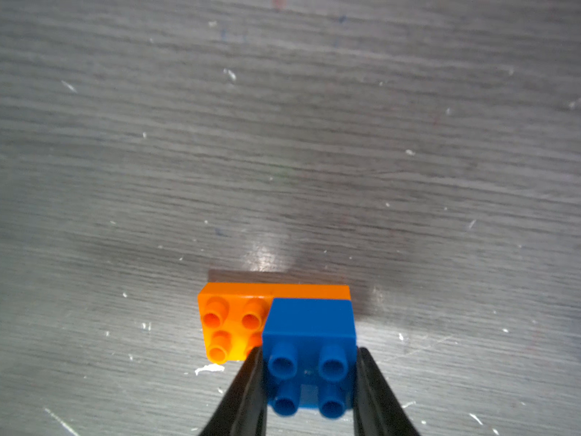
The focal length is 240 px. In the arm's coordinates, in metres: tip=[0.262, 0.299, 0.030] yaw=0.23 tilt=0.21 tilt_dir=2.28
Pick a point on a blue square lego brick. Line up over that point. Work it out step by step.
Blue square lego brick: pixel (308, 327)
Where the gripper would land: (320, 358)
Gap right in the picture ≈ -0.004 m
Gap up in the picture ≈ 0.019 m
Picture right, in the arm's axes = (cos(yaw), sin(yaw)) = (cos(0.23), sin(0.23)) = (0.974, 0.228)
Picture up, in the arm's axes = (-sin(yaw), cos(yaw)) = (-0.228, 0.974)
Move = gap right × picture right + gap up × picture up = -0.004 × (0.974, 0.228) + 0.019 × (-0.228, 0.974) = (-0.008, 0.018) m
New position = tip + move = (0.262, 0.299) + (-0.008, 0.018) = (0.254, 0.317) m
Distance to move = √((-0.008)² + 0.018²) = 0.01970 m
Lined up to begin with (within 0.02 m)? 0.01970 < 0.02, so yes
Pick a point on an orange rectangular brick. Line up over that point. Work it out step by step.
Orange rectangular brick: pixel (231, 320)
Where the gripper would land: (320, 358)
Gap right in the picture ≈ -0.037 m
Gap up in the picture ≈ 0.011 m
Picture right, in the arm's axes = (cos(yaw), sin(yaw)) = (cos(0.23), sin(0.23)) = (0.974, 0.228)
Picture up, in the arm's axes = (-sin(yaw), cos(yaw)) = (-0.228, 0.974)
Move = gap right × picture right + gap up × picture up = -0.037 × (0.974, 0.228) + 0.011 × (-0.228, 0.974) = (-0.039, 0.002) m
New position = tip + move = (0.262, 0.299) + (-0.039, 0.002) = (0.223, 0.301) m
Distance to move = √((-0.039)² + 0.002²) = 0.039 m
Lined up to begin with (within 0.02 m)? 0.039 ≥ 0.02, so no
